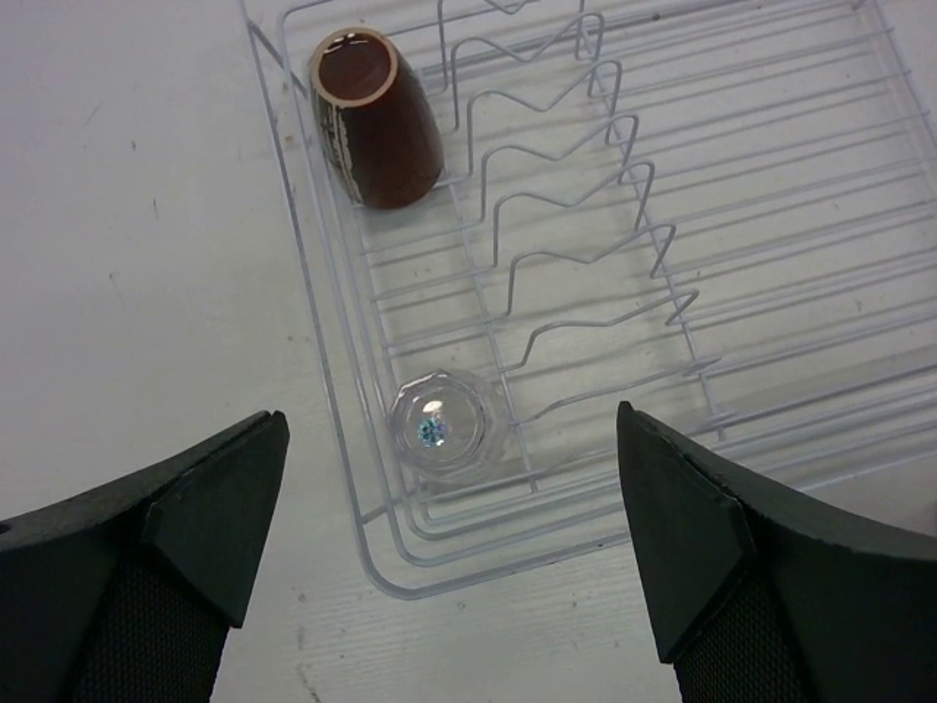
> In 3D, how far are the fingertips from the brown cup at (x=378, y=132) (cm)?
18.5 cm from the fingertips.
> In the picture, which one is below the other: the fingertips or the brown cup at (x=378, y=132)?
The fingertips appear below the brown cup at (x=378, y=132) in the picture.
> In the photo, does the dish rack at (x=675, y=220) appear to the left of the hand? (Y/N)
N
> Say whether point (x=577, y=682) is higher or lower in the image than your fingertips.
In the image, point (x=577, y=682) appears lower than the fingertips.
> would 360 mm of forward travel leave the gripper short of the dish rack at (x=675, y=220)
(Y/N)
N
